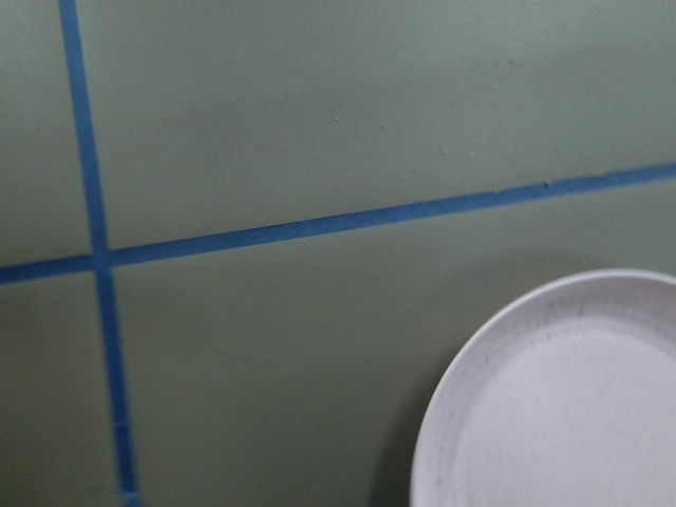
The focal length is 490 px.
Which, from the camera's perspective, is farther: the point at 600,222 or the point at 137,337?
the point at 600,222

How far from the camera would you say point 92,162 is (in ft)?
0.843

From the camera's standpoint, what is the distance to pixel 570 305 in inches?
10.45

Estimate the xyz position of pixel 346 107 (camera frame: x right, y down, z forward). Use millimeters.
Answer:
(5, -83, 275)

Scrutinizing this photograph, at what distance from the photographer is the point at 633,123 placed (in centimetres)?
29.0

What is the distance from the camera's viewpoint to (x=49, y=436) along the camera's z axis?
24.2 cm

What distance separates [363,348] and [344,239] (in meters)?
0.059

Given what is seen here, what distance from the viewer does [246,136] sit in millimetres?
267

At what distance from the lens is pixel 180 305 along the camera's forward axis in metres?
0.253

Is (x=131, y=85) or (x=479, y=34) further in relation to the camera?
(x=479, y=34)

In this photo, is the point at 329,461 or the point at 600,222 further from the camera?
the point at 600,222

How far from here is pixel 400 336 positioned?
260 millimetres

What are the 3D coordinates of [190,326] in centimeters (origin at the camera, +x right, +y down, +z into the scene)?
(-7.6, 3.6, 25.2)

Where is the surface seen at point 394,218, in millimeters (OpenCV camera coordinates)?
(30, -21, 268)

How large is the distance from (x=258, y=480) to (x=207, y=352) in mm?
69

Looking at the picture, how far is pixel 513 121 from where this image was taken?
283 millimetres

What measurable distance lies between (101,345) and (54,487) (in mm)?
72

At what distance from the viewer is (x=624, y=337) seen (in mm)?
269

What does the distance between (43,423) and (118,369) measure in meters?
0.044

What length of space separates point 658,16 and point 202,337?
1.083 feet

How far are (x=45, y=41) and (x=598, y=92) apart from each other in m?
0.312
